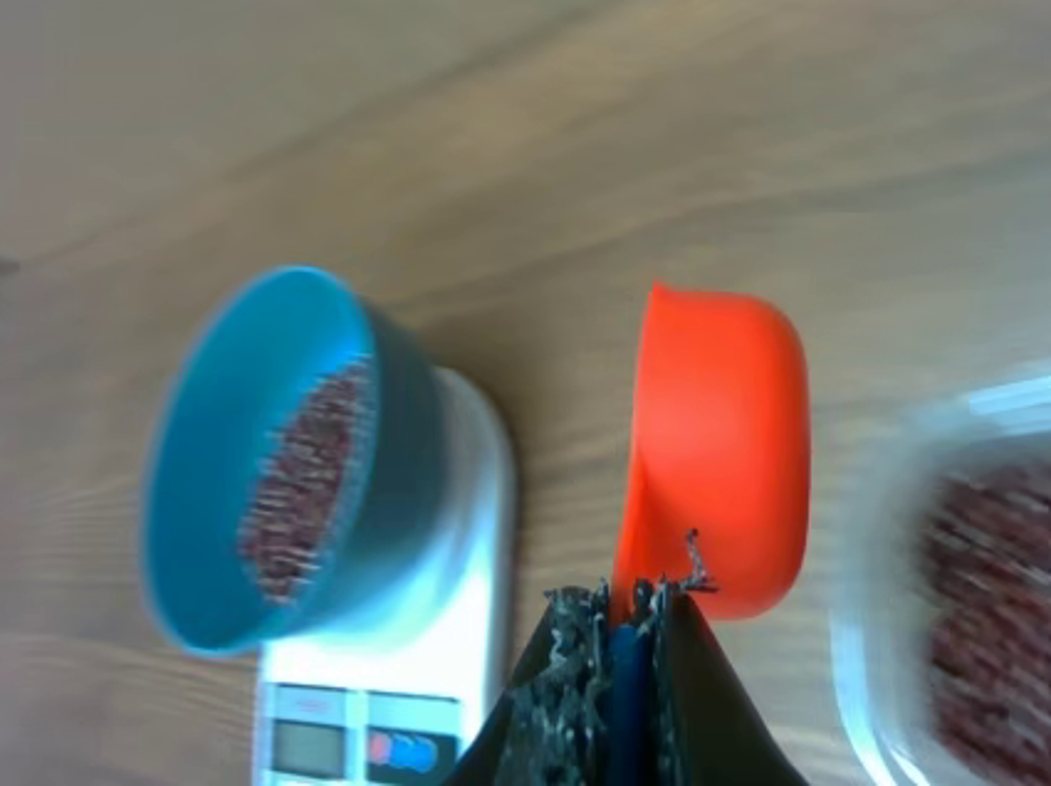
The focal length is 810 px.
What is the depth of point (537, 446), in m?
0.392
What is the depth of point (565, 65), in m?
0.470
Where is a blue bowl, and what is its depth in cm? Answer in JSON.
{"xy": [293, 327], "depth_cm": 40.1}
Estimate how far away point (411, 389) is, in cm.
33.1
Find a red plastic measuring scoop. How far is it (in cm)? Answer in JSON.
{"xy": [720, 423], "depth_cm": 13.4}
